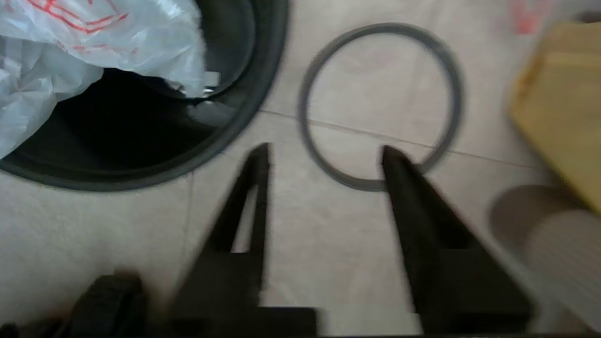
Which of the spot at pixel (516, 190) or the spot at pixel (378, 15) is the shorter distance from the camera?
Answer: the spot at pixel (378, 15)
Which of the spot at pixel (67, 255) or the spot at pixel (95, 7) is the shorter distance from the camera?
Answer: the spot at pixel (95, 7)
Tell me the distance from the viewpoint to the spot at pixel (483, 77).
Answer: 48.2 centimeters
Does the spot at pixel (467, 128) sit beyond the 100 centimeters mark from the camera? True or false?
Answer: false
what depth is the spot at pixel (29, 231) at
Answer: 50.5 centimeters
